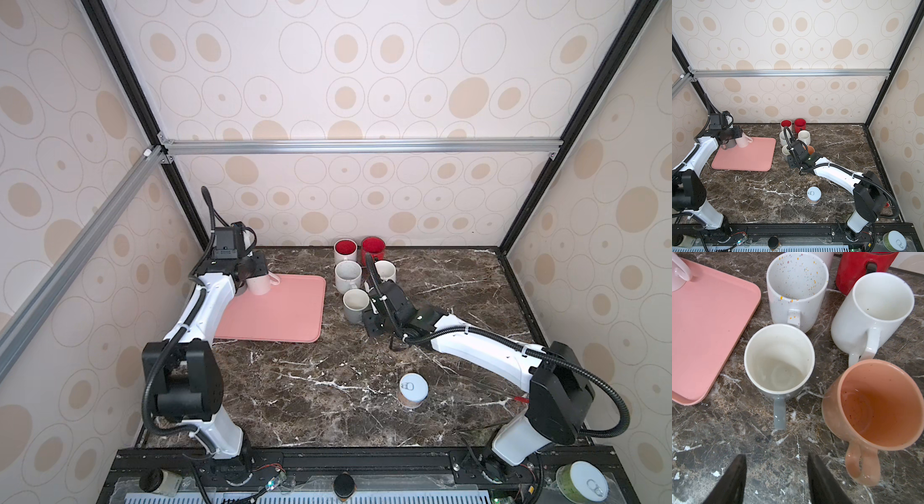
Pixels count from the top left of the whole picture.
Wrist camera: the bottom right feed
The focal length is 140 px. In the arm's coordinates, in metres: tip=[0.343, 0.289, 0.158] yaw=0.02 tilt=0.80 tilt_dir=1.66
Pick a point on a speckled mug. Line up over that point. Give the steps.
Speckled mug: at (796, 285)
Where the gripper would land: (781, 444)
Error right in the picture: about 0.032 m
Error up in the picture: about 0.254 m
Picture right, in the arm's axes = (cos(yaw), sin(yaw)) = (cos(0.02), sin(0.02)) = (1.000, 0.020)
Picture up, in the arm's axes = (-sin(yaw), cos(yaw)) = (-0.020, 1.000)
Move = error right * picture right + error up * picture up = 0.032 * (1.000, 0.020) + 0.254 * (-0.020, 1.000) = (0.027, 0.255) m
Goal = tip + move = (0.343, 0.289) + (0.027, 0.255) = (0.370, 0.544) m
Length of the move = sqrt(0.027^2 + 0.255^2) = 0.256 m
Lined up to begin with (within 0.02 m)? 0.256 >= 0.02, so no
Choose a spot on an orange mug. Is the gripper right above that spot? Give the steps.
Orange mug: at (876, 405)
Where the gripper would land: (781, 444)
Error right in the picture: about 0.147 m
Error up in the picture: about 0.053 m
Picture right, in the arm's axes = (cos(yaw), sin(yaw)) = (cos(0.02), sin(0.02)) = (1.000, 0.020)
Picture up, in the arm's axes = (-sin(yaw), cos(yaw)) = (-0.020, 1.000)
Move = error right * picture right + error up * picture up = 0.147 * (1.000, 0.020) + 0.053 * (-0.020, 1.000) = (0.146, 0.056) m
Goal = tip + move = (0.343, 0.289) + (0.146, 0.056) = (0.489, 0.345) m
Length of the move = sqrt(0.146^2 + 0.056^2) = 0.156 m
Lined up (within 0.02 m)? 0.156 >= 0.02, so no
